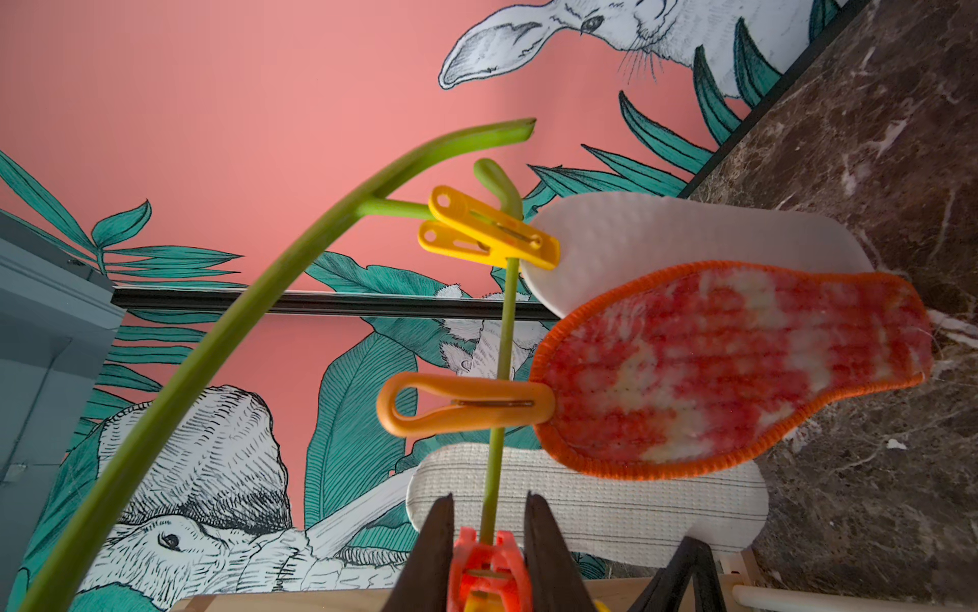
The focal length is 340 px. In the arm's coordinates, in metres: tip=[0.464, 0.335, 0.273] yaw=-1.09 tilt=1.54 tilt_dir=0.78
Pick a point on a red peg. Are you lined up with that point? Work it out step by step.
Red peg: at (489, 566)
Where the gripper would land if lowered straight down: (486, 510)
Offset right in the image ≈ 0.000 m
Offset up in the image ≈ -0.013 m
Image right, in the arm's axes = (cos(yaw), sin(yaw)) = (cos(-1.09), sin(-1.09)) = (0.462, -0.887)
Image up, in the arm's axes = (-sin(yaw), cos(yaw)) = (0.887, 0.462)
Move = offset right × image right + offset up × image up = 0.000 × (0.462, -0.887) + (-0.013) × (0.887, 0.462) = (-0.012, -0.006) m
Target = tip + move = (0.464, 0.335) + (-0.012, -0.006) = (0.452, 0.329) m
Length of the move = √((-0.012)² + (-0.006)²) = 0.013 m
Lined up (within 0.02 m)? 0.013 < 0.02, so yes
